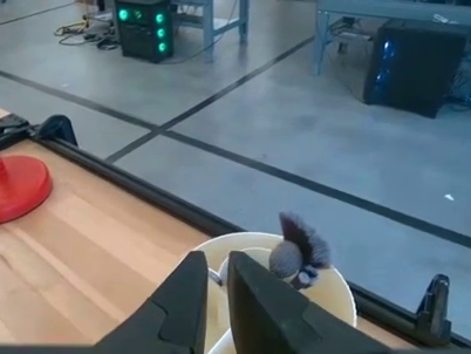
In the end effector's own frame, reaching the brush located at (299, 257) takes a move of 65 mm to the right, 59 mm down and 125 mm forward.
